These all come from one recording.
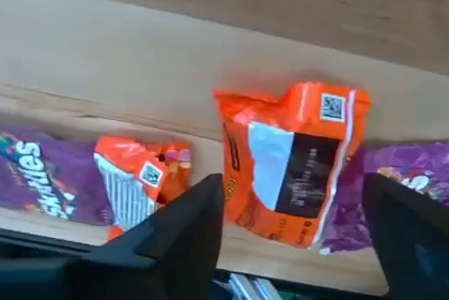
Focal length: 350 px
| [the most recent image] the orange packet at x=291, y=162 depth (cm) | 11.2 |
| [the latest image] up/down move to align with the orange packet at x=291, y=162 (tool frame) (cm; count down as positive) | -0.6 |
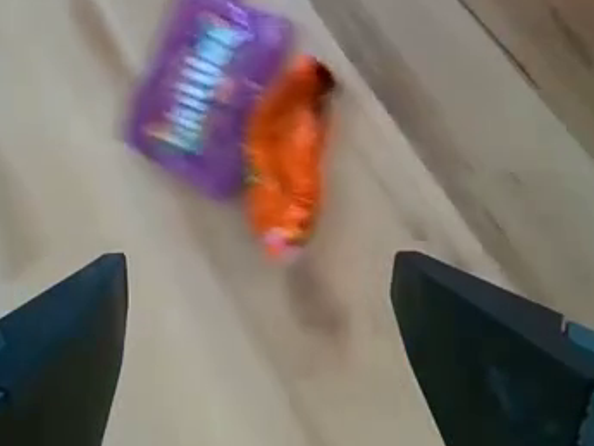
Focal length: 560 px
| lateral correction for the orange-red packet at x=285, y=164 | right |
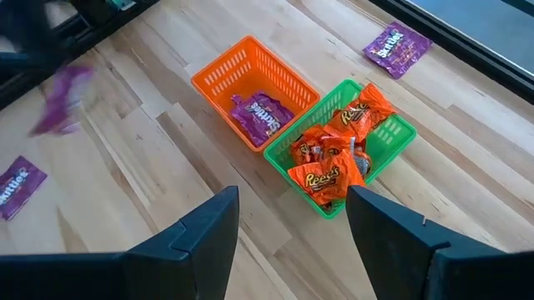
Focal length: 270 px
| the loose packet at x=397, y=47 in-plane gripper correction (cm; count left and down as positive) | [-18.1, -5.9] |
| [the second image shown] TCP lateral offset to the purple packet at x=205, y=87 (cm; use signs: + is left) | 1.7 |
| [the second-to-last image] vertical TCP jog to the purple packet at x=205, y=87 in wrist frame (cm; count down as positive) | -0.7 |
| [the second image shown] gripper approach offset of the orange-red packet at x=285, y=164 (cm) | 11.4 |
